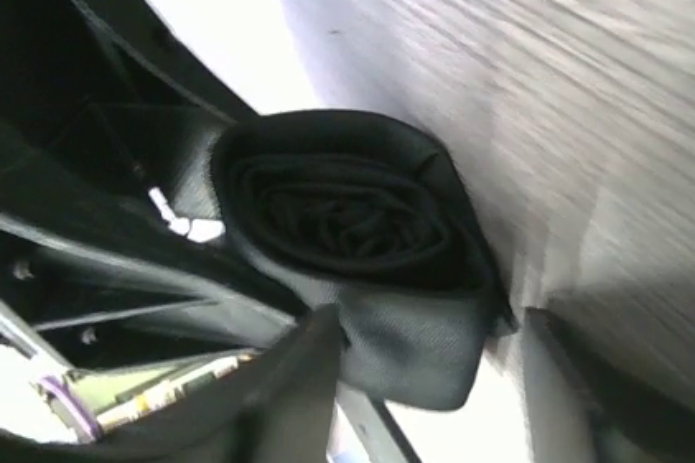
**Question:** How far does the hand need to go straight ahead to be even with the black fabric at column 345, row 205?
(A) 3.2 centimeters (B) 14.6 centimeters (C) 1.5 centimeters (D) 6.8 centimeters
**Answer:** A

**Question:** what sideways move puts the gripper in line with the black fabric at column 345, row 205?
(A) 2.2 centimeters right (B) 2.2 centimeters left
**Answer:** B

